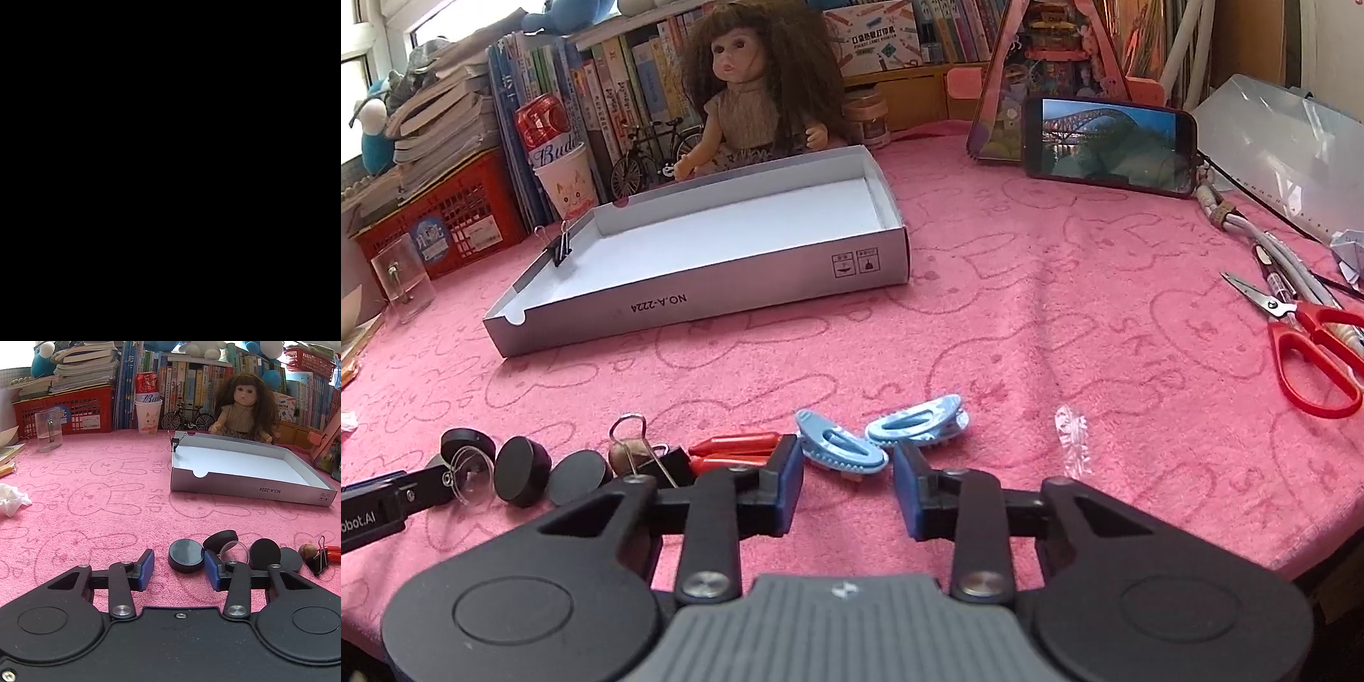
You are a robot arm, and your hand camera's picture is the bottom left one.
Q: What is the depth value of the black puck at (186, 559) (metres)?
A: 0.167 m
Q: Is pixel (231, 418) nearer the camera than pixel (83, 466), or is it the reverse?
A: Pixel (83, 466)
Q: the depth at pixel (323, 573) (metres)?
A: 0.165 m
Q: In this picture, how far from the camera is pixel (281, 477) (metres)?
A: 0.357 m
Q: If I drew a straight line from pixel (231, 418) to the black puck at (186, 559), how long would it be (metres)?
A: 0.481 m
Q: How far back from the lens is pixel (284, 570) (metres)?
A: 0.085 m
